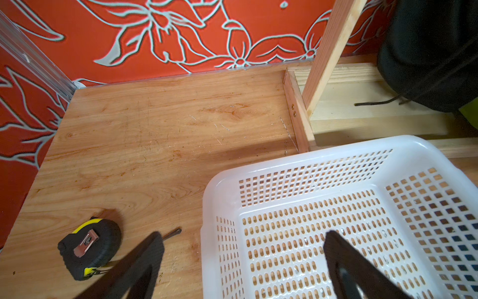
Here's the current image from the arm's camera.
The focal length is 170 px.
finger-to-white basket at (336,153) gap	0.203 m
